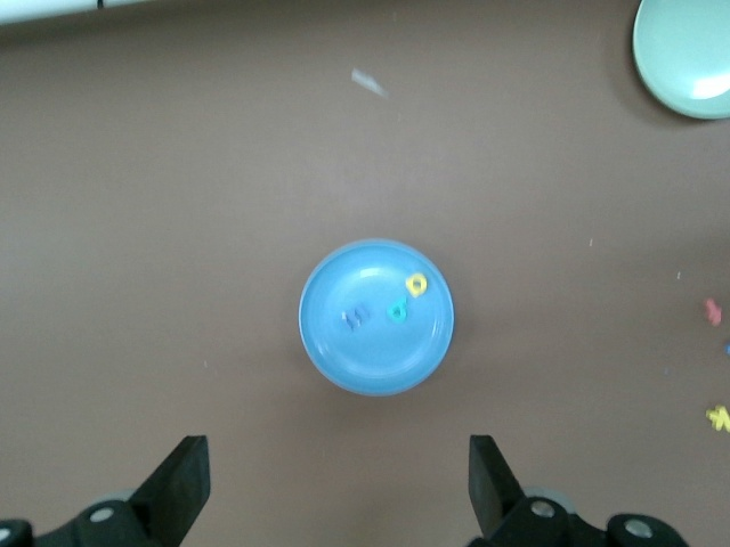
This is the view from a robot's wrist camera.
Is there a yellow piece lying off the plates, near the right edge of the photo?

Yes, a yellow piece is lying near the right edge.

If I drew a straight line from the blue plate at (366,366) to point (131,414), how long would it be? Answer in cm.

From the blue plate at (366,366) to point (131,414) it is 33.3 cm.

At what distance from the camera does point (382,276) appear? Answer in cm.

The camera is separated from point (382,276) by 57.4 cm.

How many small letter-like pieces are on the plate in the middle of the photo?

There are three small pieces on that plate.

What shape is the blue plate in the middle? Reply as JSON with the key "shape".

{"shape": "round"}

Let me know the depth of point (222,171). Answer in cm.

Looking through the camera, point (222,171) is about 57.7 cm away.

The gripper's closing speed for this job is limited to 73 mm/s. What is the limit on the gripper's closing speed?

The gripper's closing speed is limited to 73 mm/s.

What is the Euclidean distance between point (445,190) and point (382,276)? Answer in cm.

The distance separating point (445,190) and point (382,276) is roughly 13.7 cm.

